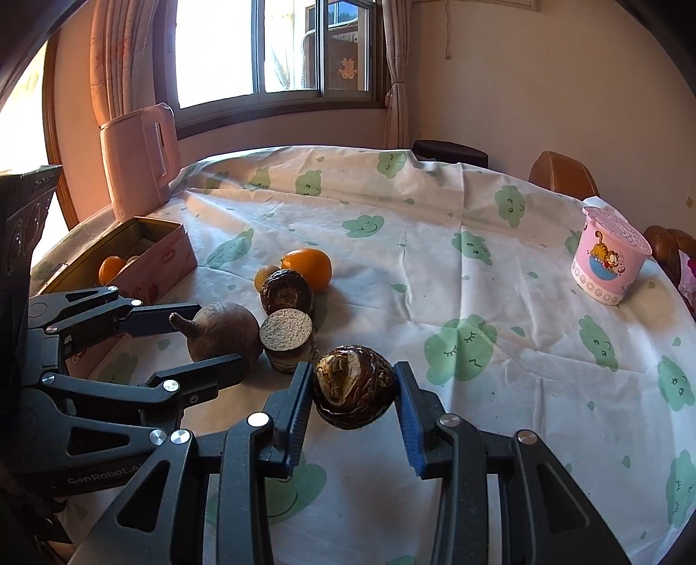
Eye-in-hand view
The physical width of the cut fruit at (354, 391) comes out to 3.4 centimetres.
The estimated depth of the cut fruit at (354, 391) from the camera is 9.7 centimetres.
